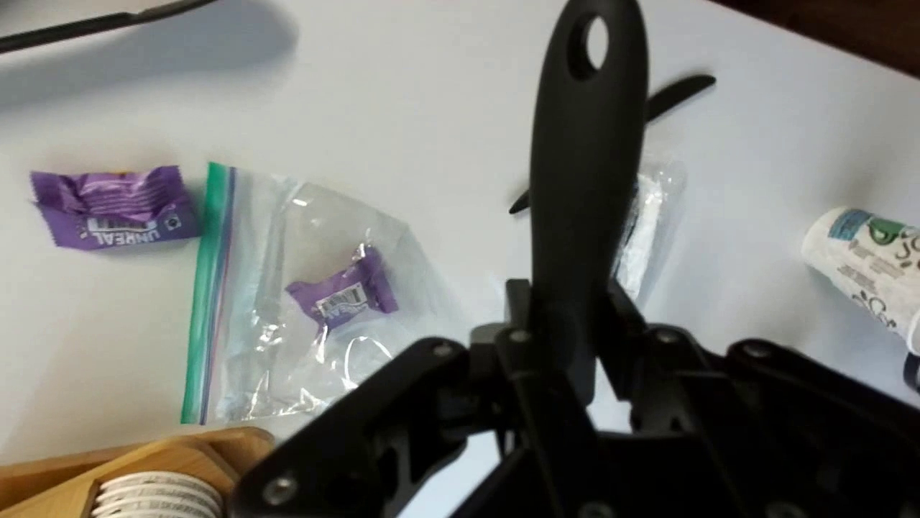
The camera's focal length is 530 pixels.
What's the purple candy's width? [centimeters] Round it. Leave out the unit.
4
